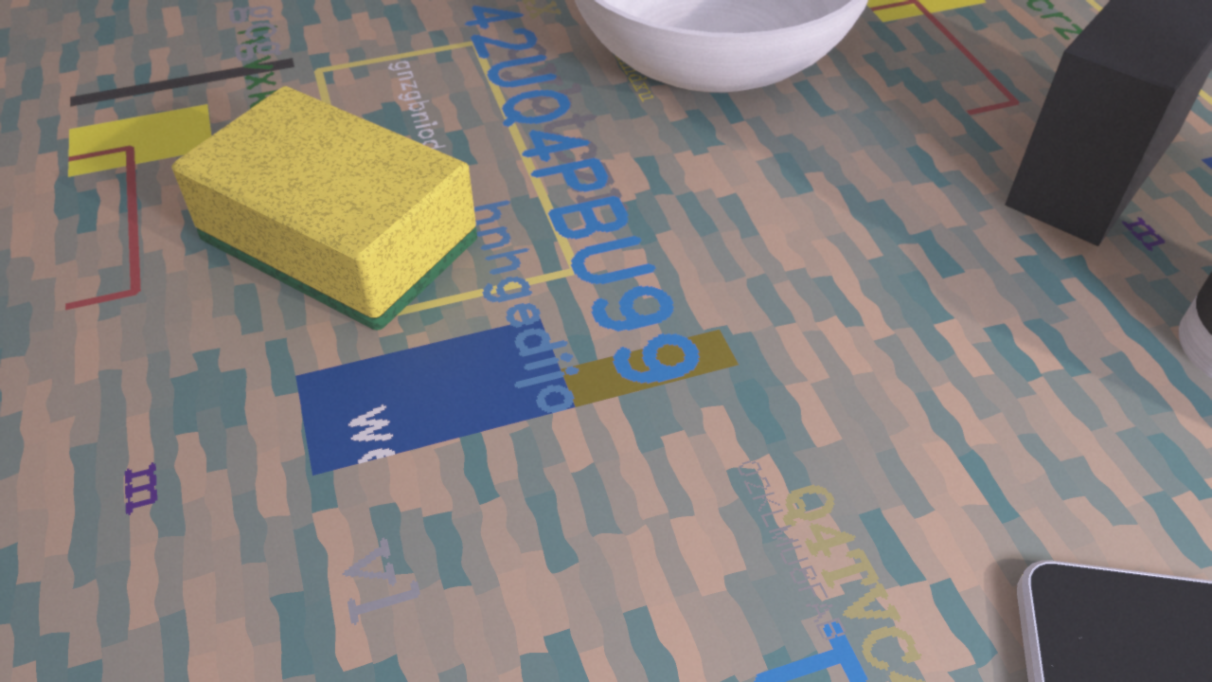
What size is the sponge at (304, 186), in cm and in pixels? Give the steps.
Real size ~ 10.3 cm
Endpoints: (210, 137), (451, 263)
Size in pixels = sqrt((451 - 210)**2 + (263 - 137)**2) = 272 px
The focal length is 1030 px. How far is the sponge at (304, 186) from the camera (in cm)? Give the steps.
Distance = focal length * real size / size in pixels = 1030 * 10.3 / 272 = 39.0 cm
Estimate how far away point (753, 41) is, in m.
0.42
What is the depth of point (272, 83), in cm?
48.4
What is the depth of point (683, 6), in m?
0.52
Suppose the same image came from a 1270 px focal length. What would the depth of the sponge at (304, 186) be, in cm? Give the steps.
Distance = focal length * real size / size in pixels = 1270 * 10.3 / 272 = 48.1 cm
